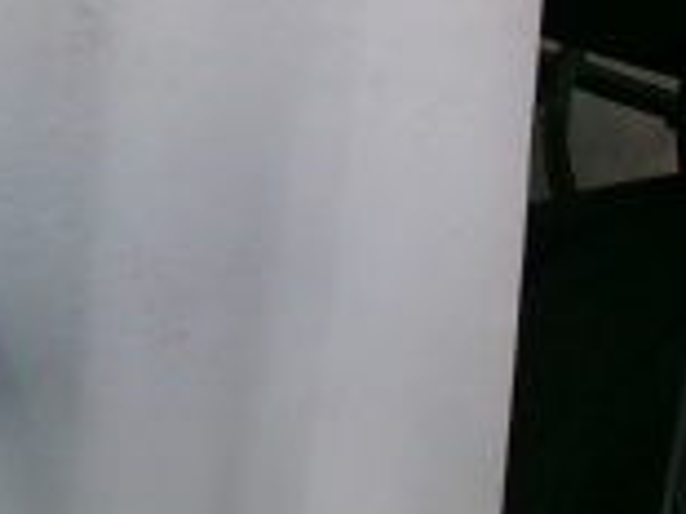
<question>Is the surface at (130,312) less than 10 centimeters out from the lens? (yes/no)</question>
<answer>no</answer>
<question>How far away from the viewer does the surface at (165,409) sit? Tell me briefly.</question>
<answer>The distance between the lens and the surface at (165,409) is 25.5 centimeters.</answer>
<question>Tell me the distance from the viewpoint to the surface at (28,294). Tell me briefly.</question>
<answer>Relative to the camera, the surface at (28,294) sits at a depth of 25.0 centimeters.</answer>
